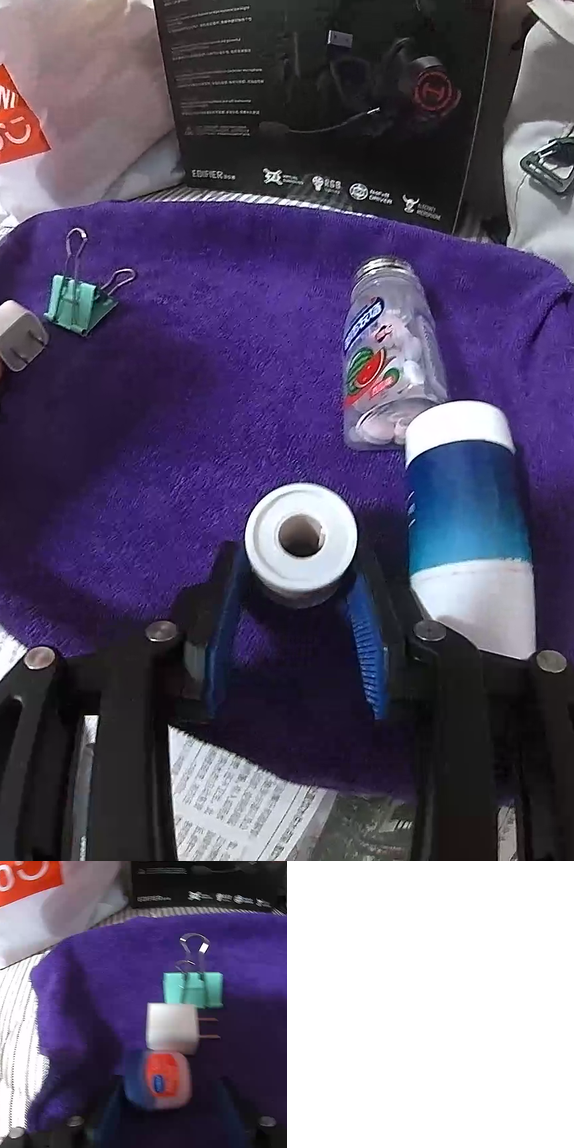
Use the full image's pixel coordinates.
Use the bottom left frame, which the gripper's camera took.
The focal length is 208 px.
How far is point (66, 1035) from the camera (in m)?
0.103
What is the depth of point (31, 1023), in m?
0.148
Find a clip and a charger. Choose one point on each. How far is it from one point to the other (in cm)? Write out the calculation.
Clip: pixel (193, 989), depth ≈ 14.6 cm
Charger: pixel (172, 1032), depth ≈ 11.5 cm
Gap in the image plane ≈ 3.3 cm
Depth gap = 14.6 - 11.5 = 3.1 cm
Total distance = √(gap in the image plane² + depth gap²) = √(3.3² + 3.1²) = 4.5 cm
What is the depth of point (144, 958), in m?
0.165
